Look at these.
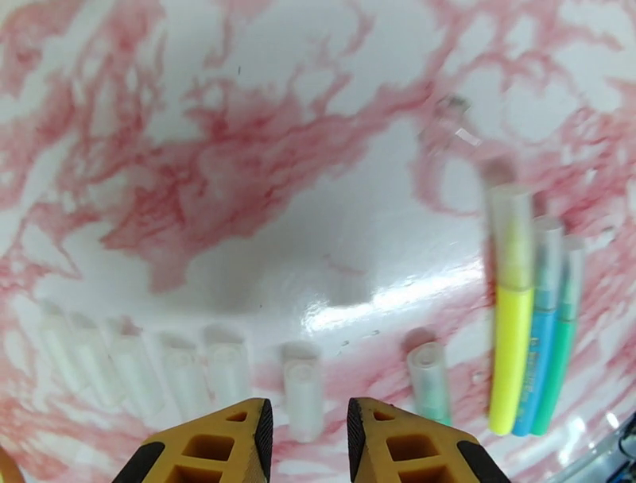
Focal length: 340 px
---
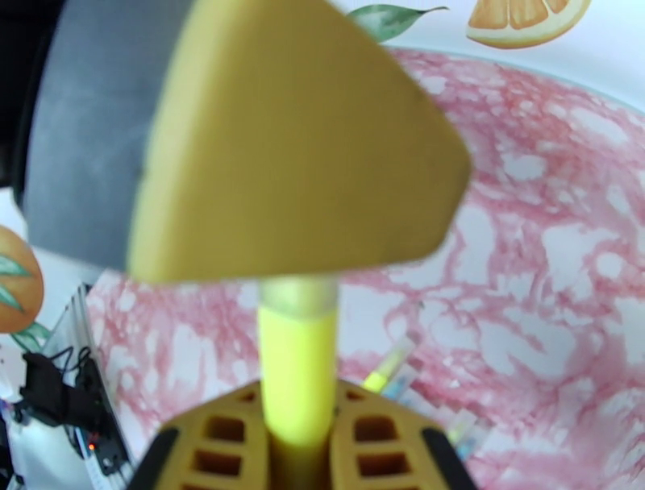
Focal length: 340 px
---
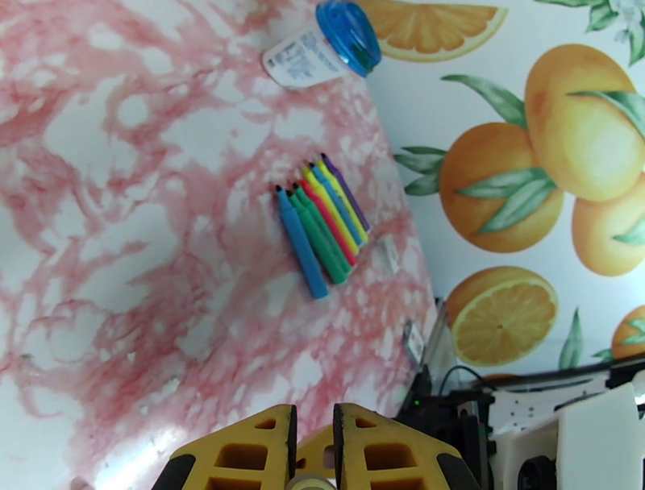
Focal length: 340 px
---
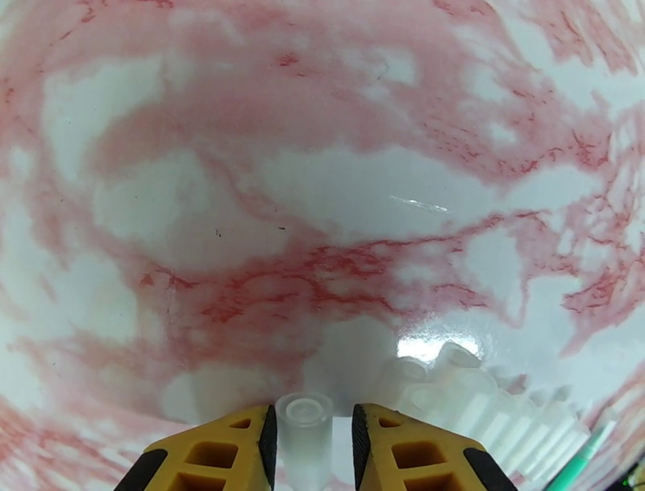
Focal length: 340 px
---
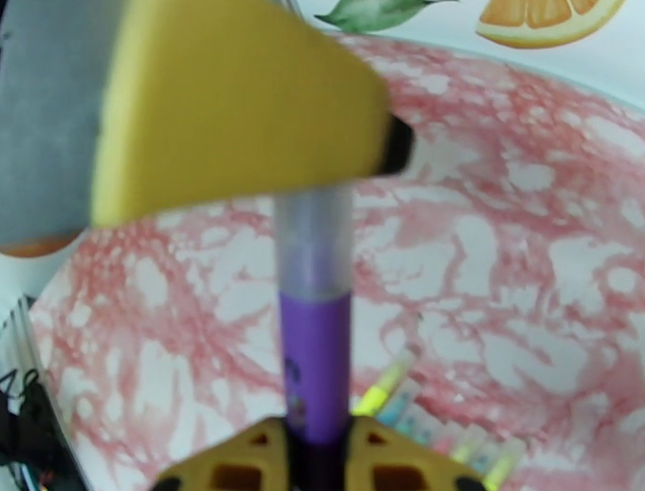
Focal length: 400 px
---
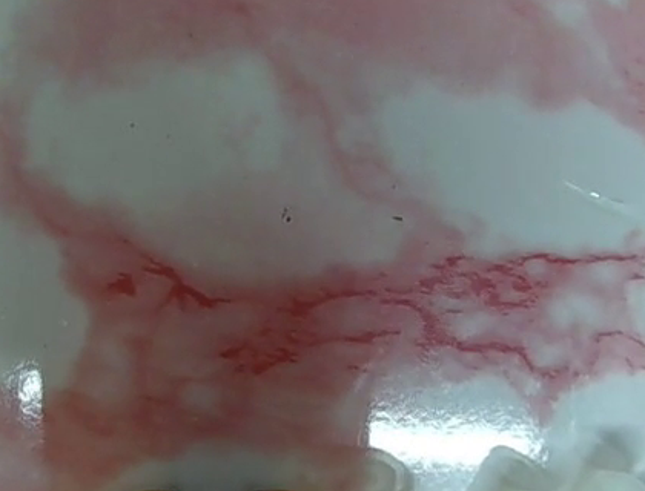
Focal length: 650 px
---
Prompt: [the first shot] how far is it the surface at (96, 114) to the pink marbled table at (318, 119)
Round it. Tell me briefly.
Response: About 0.07 meters.

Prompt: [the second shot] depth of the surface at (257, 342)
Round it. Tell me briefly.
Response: Looks like 0.31 meters.

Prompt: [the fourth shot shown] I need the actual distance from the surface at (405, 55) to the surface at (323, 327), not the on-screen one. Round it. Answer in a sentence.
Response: I'd say 0.07 meters.

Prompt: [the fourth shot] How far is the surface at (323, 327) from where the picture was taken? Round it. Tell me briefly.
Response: Somewhere near 0.08 meters.

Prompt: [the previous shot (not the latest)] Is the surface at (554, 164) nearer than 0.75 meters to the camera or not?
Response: yes

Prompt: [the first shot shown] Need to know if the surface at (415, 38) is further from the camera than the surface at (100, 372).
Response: no

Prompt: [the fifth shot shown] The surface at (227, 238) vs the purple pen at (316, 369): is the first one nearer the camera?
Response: no

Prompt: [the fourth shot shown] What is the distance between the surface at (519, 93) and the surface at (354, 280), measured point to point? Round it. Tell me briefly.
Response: About 0.06 meters.

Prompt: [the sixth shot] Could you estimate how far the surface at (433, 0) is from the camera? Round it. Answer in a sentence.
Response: That's 0.07 meters.

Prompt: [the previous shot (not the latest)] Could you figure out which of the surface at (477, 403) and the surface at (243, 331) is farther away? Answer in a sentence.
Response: The surface at (243, 331) is the farther one.

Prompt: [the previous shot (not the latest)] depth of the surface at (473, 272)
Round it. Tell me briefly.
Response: Approximately 0.31 meters.

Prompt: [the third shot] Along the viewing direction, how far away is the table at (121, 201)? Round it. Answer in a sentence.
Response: Its depth is about 0.20 meters.

